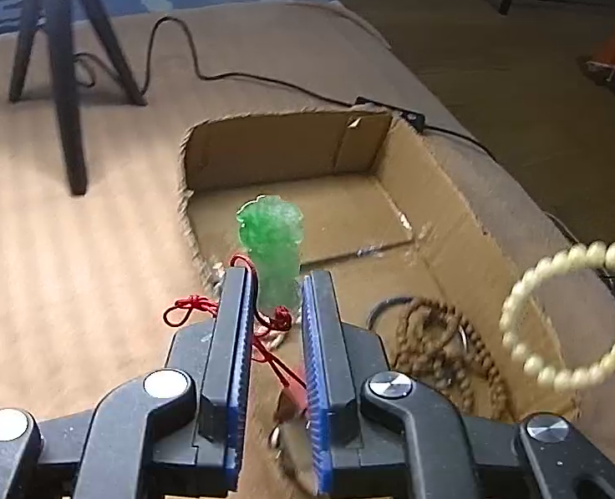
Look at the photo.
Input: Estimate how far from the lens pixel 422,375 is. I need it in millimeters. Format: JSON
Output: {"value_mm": 291}
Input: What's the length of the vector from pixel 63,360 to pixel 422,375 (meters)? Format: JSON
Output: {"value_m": 0.205}
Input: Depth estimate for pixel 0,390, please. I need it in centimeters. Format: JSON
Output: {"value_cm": 24.6}
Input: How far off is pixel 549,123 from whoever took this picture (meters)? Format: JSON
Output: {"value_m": 1.202}
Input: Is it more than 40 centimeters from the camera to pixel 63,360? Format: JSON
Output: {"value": false}
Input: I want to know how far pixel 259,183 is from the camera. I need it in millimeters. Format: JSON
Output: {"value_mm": 378}
